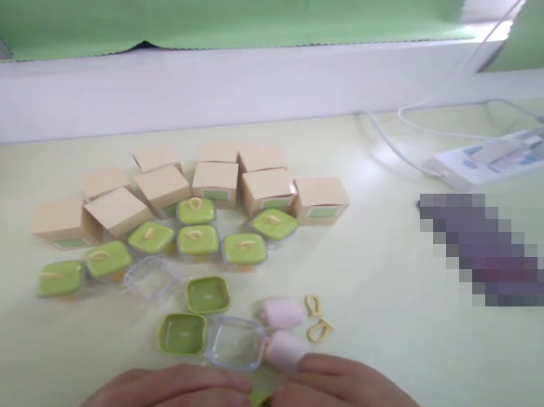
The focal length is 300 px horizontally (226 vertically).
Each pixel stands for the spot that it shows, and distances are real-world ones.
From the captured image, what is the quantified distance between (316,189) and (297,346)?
198mm

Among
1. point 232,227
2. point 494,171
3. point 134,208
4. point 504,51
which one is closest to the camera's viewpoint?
point 134,208

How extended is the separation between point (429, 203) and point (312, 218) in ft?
0.566

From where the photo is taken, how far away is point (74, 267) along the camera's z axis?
281 millimetres

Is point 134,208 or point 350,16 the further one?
point 350,16

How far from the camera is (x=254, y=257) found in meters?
0.321

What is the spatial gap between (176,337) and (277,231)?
0.556ft

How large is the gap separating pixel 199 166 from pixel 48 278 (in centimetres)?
22.5

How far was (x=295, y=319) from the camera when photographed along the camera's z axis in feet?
0.968

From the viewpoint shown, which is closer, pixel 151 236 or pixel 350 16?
pixel 151 236

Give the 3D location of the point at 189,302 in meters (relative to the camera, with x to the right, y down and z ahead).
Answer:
(-0.087, 0.136, 0.315)

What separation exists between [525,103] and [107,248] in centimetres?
71.3

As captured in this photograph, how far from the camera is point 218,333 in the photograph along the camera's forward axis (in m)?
0.299

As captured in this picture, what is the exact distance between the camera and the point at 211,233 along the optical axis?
33.0 cm

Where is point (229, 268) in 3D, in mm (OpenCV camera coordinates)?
(-49, 95, 340)

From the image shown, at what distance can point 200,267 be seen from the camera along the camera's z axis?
33.6 cm

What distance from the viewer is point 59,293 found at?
0.272 m

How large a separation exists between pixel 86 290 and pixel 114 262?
58 millimetres

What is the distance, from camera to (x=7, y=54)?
1.268ft

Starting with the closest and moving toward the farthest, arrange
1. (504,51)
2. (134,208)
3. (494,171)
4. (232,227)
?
1. (134,208)
2. (232,227)
3. (494,171)
4. (504,51)

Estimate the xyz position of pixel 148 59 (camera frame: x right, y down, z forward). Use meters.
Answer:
(-0.174, -0.272, 0.390)

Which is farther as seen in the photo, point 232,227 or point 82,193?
point 232,227

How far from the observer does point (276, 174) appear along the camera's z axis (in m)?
0.363
